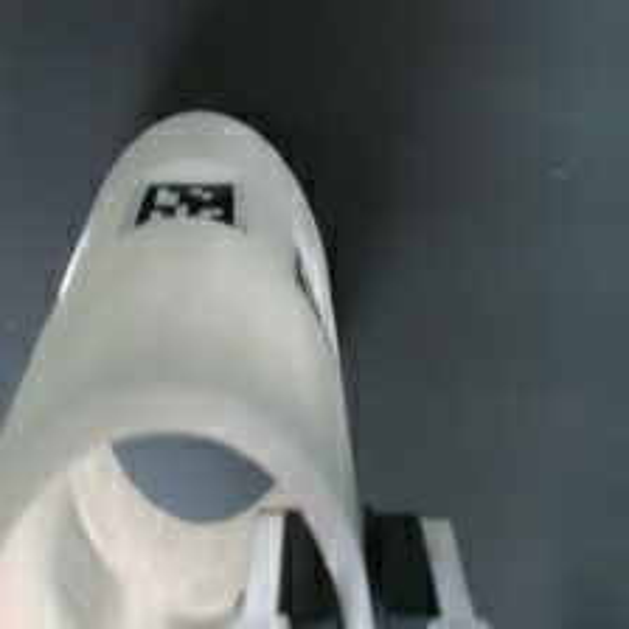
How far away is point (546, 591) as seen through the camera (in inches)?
7.61

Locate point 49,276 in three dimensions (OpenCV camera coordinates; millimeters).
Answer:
(-104, -7, 171)

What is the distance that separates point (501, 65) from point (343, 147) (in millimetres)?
59

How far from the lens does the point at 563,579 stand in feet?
0.632

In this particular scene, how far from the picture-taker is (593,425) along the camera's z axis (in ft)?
0.598

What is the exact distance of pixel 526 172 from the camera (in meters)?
0.167

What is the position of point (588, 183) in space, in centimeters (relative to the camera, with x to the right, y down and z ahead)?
(10.2, -2.7, 16.8)

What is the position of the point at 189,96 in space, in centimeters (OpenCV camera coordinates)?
(-4.7, -4.4, 16.2)

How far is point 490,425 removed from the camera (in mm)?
182

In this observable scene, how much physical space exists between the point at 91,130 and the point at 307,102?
0.261ft

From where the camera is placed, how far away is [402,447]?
18.3cm

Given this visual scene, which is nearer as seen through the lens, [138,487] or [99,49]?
[99,49]

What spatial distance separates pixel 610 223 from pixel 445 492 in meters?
0.087

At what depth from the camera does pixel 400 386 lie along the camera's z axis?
17.9cm

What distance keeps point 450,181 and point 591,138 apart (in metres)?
0.052

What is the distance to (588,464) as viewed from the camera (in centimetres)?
18.5

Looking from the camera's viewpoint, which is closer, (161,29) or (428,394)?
(161,29)

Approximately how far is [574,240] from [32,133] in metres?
0.205

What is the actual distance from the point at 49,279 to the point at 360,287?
120mm

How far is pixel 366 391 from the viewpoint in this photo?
0.179 meters
